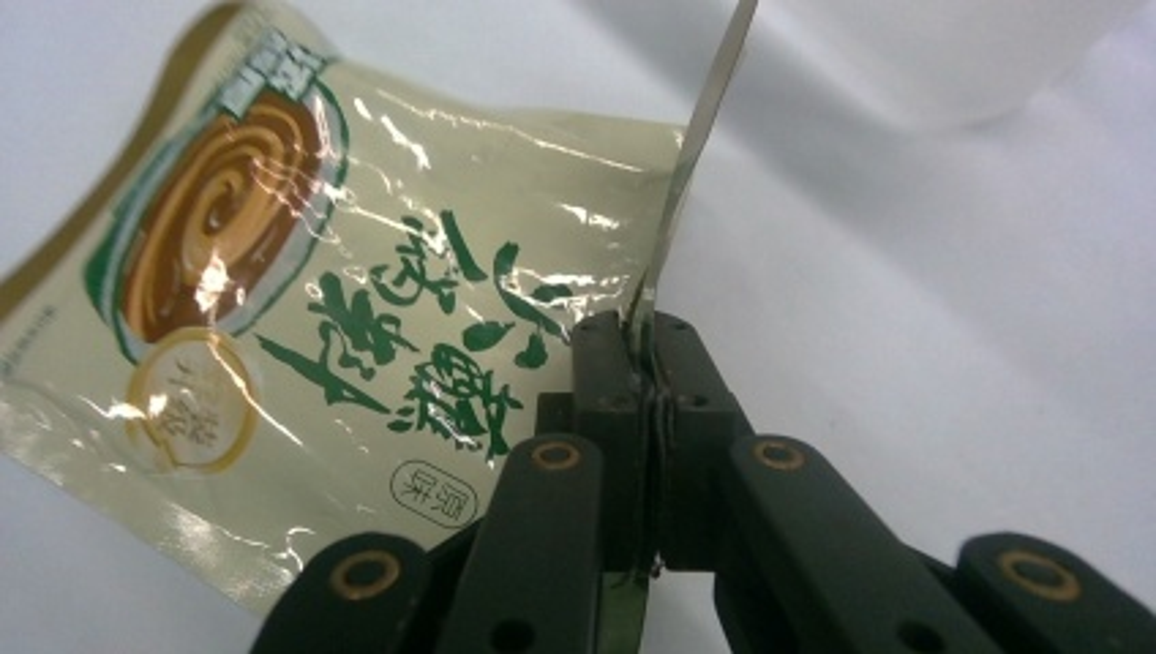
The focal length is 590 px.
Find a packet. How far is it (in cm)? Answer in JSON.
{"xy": [290, 314], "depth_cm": 12.2}
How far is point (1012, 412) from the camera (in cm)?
12.7
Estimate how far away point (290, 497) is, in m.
0.117
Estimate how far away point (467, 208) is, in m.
0.131
